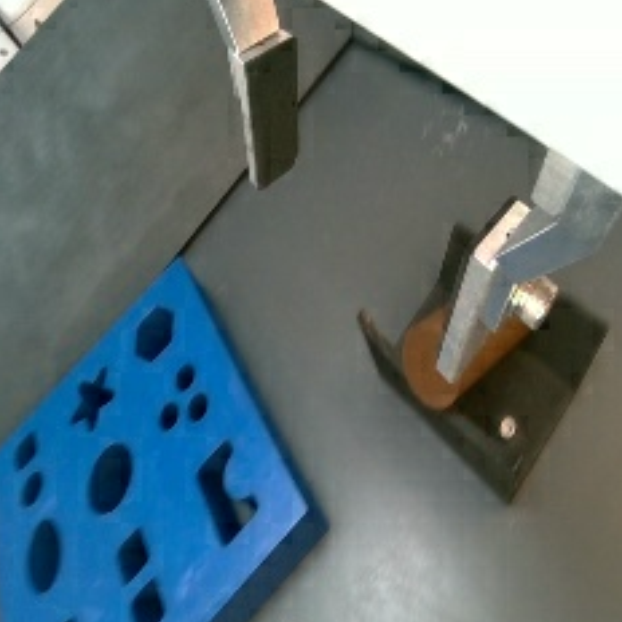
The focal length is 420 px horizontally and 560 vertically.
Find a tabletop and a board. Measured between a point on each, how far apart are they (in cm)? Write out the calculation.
Tabletop: at (365, 497), depth ~ 31.4 cm
Board: at (148, 483), depth ~ 31.8 cm
Offset across the image ~ 16.5 cm
Depth offset = 31.8 - 31.4 = 0.4 cm
Total distance = sqrt(offset across the image**2 + depth offset**2) = sqrt(16.5**2 + 0.4**2) = 16.5 cm
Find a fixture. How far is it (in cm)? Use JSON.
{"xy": [510, 390], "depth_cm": 30.1}
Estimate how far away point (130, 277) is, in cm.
45.1
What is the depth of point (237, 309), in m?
0.418
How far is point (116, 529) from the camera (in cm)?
31.3
